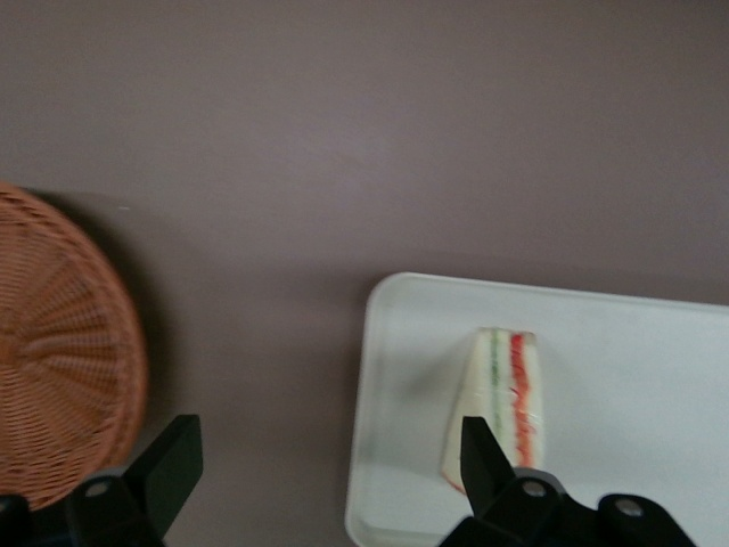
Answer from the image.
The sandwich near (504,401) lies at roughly 0.346m from the camera.
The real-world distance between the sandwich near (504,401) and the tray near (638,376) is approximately 0.135m.
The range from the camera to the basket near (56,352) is 0.380m.
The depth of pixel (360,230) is 0.374m.
